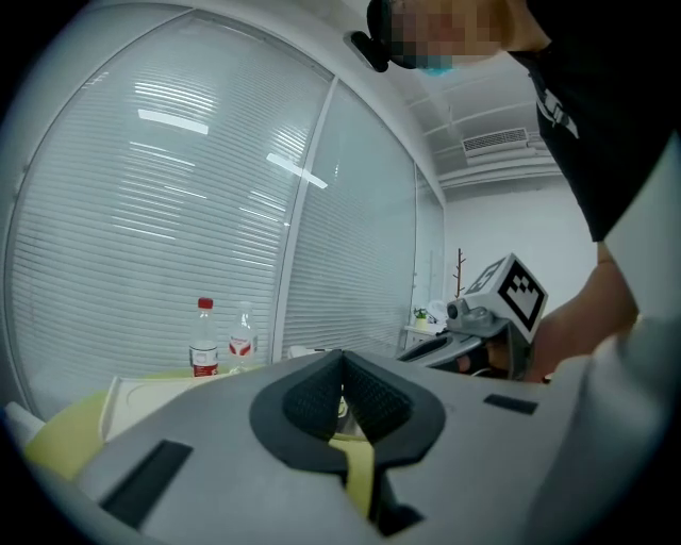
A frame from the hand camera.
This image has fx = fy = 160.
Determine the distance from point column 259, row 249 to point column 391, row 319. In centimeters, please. Roughly 92.7 cm.
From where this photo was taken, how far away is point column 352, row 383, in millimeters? Roughly 86 mm.
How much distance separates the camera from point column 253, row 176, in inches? Roughly 18.6 in.
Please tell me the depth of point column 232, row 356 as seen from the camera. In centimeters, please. Roughly 30.4 cm.
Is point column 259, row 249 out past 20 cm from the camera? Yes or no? Yes.
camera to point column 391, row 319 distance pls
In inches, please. Roughly 41.6 in.
